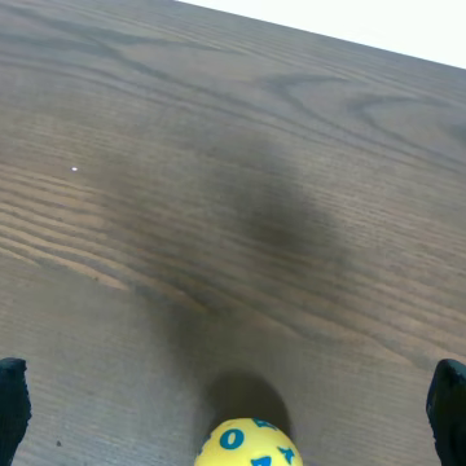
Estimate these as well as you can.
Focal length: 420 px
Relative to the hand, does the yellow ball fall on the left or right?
right
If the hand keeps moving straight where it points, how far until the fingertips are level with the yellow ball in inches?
3.5
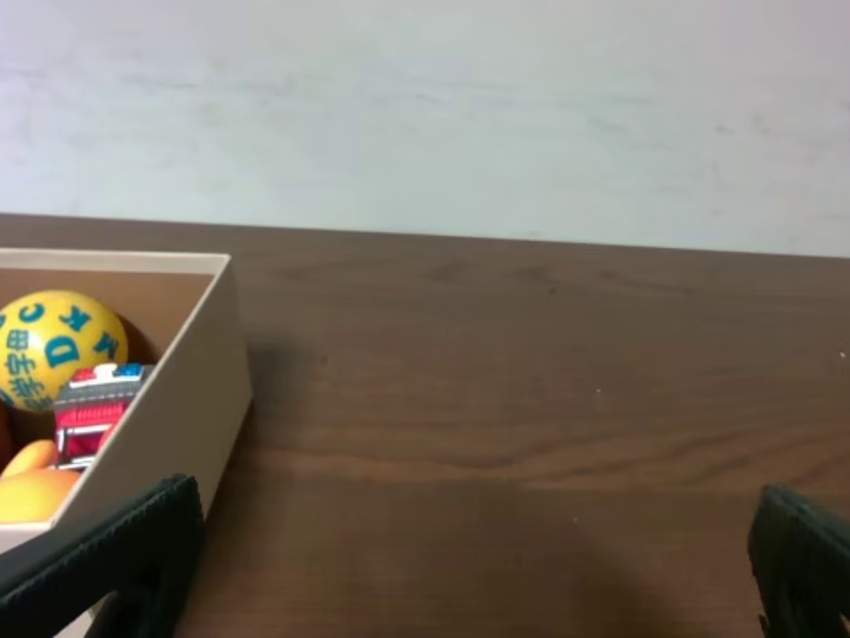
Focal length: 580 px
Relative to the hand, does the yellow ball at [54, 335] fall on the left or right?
left
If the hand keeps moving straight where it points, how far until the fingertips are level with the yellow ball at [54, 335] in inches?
6.7
